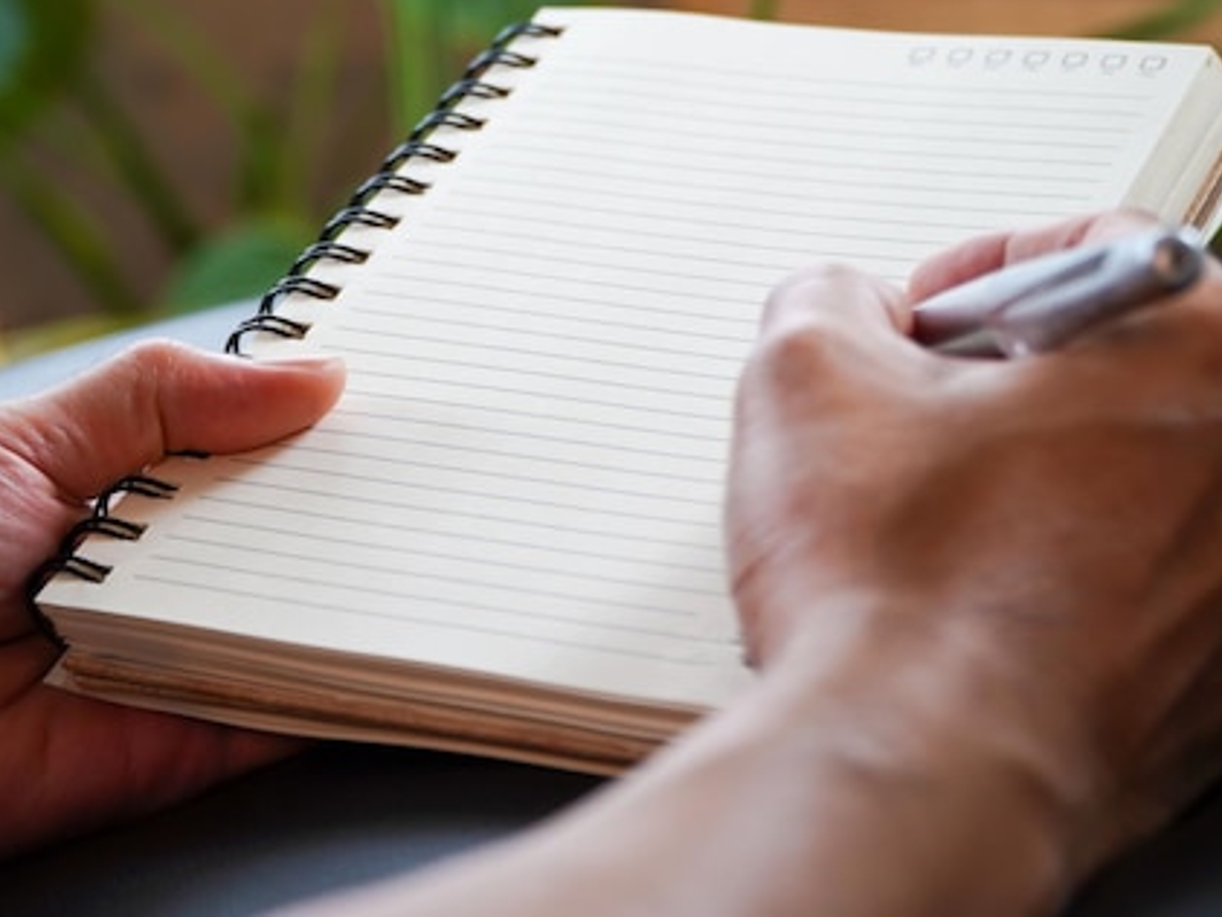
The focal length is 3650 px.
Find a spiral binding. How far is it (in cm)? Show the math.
Pixel: (306, 282)
Edge pixels: (33, 619), (526, 21)
Size in pixels = √((526 − 33)² + (619 − 21)²) = 775 px
Real size ≈ 14.0 cm
Depth = focal length × real size / size in pixels = 3650 × 14.0 / 775 = 65.9 cm
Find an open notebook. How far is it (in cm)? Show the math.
Pixel: (587, 367)
Edge pixels: (108, 697), (1171, 44)
Size in pixels = √((1171 − 108)² + (697 − 44)²) = 1248 px
Real size ≈ 20.7 cm
Depth = focal length × real size / size in pixels = 3650 × 20.7 / 1248 = 60.5 cm
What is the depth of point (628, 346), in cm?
60.7
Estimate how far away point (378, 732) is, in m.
0.575
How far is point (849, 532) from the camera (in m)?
0.507
